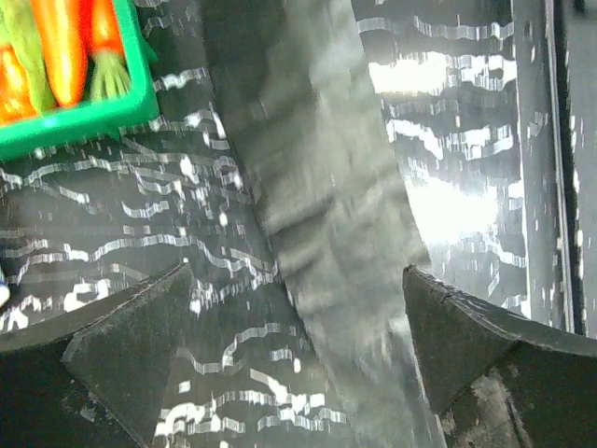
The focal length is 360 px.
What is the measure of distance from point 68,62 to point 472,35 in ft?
1.07

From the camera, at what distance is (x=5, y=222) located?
1.029 ft

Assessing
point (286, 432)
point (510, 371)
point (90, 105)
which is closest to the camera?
point (510, 371)

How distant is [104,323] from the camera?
0.275 feet

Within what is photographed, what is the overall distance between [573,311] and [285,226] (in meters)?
0.25

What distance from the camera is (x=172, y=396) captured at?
30.1cm

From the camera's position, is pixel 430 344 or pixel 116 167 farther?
pixel 116 167

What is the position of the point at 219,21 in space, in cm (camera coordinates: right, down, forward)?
(-7.0, -17.9, 31.5)

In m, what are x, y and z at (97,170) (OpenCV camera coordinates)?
(-0.177, -0.050, 0.316)

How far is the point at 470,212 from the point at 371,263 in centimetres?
9.5

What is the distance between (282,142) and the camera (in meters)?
0.31

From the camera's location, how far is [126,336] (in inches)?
3.65

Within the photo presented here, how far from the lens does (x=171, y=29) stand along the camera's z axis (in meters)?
0.32

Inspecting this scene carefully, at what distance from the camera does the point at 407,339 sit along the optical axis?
11.85 inches

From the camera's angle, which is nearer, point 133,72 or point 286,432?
point 133,72

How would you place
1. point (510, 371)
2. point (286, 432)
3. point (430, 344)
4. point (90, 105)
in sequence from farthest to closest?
point (286, 432), point (90, 105), point (430, 344), point (510, 371)

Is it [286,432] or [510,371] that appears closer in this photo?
[510,371]

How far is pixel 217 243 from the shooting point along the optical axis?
0.31 metres

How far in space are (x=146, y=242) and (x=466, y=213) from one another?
274 millimetres

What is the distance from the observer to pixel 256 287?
0.31 metres

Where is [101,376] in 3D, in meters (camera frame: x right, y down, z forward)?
(-0.045, 0.033, 0.081)

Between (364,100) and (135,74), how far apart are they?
17.9 cm

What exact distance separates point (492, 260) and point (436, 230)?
0.05m
